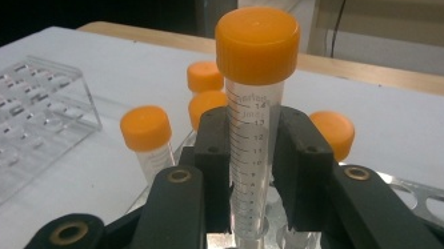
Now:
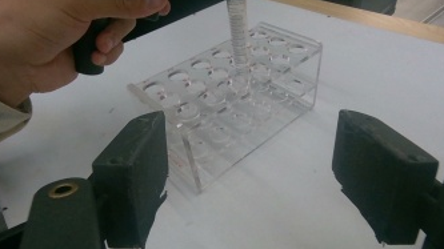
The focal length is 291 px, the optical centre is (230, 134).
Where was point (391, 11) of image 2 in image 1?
hidden
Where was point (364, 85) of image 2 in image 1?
[153, 100]
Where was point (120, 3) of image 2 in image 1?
out of view
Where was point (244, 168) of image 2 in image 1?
[20, 200]
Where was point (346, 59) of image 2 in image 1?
[142, 78]
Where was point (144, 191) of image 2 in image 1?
on the gripper
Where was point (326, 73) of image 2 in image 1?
[121, 94]
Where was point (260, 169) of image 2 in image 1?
[38, 197]
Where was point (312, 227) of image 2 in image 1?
hidden
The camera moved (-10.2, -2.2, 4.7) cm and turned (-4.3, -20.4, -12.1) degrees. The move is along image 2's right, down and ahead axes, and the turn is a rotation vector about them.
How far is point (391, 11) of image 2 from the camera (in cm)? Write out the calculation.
Match in image 1: hidden, so can't triangulate
Depth ~ 183.2 cm
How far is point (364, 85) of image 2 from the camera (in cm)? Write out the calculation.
Match in image 1: (153, 100)
Lens distortion: small
With the camera's turn undone = (153, 100) rotated by (4.3, 20.4, 12.1) degrees = (268, 74)
Disparity in x = 268 - 364 = -96 px
Pixels from centre = 268 - 230 = 38 px
Depth = (focal length * move right - pixels from centre * move ahead) / disparity = (291 * (-10.2) - 38 * 4.7) / (-96) = (-2968.2 - 178.6) / (-96) = -3146.8 / (-96) = 32.8 cm
